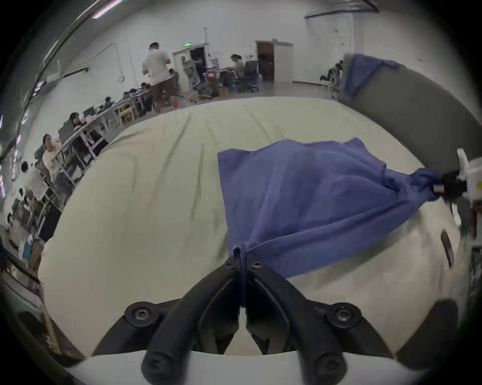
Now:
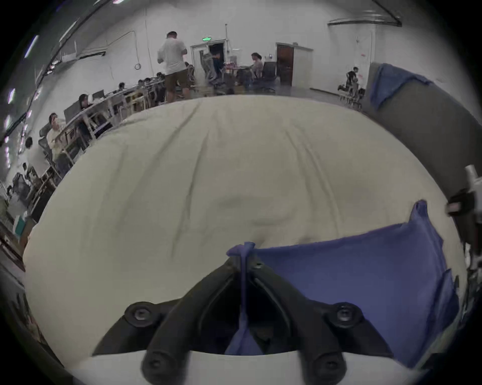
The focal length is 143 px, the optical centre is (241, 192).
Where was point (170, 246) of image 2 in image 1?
[190, 216]
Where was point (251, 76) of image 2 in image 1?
[234, 77]
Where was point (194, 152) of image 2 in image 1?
[196, 154]
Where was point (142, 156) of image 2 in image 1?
[152, 161]
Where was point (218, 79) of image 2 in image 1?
[201, 84]
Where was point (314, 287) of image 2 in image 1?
[287, 224]
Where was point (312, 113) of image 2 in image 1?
[290, 109]
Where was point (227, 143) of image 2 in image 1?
[220, 144]
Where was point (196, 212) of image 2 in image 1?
[206, 192]
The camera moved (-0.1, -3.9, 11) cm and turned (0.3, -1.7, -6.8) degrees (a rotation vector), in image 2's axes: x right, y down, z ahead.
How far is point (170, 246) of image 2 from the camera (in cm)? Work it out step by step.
Same point in image 1: (190, 216)
Lens distortion: too large to triangulate
Depth ≈ 18.5 cm
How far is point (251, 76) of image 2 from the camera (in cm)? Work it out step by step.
Same point in image 1: (234, 77)
Lens distortion: too large to triangulate
Depth ≈ 330.6 cm
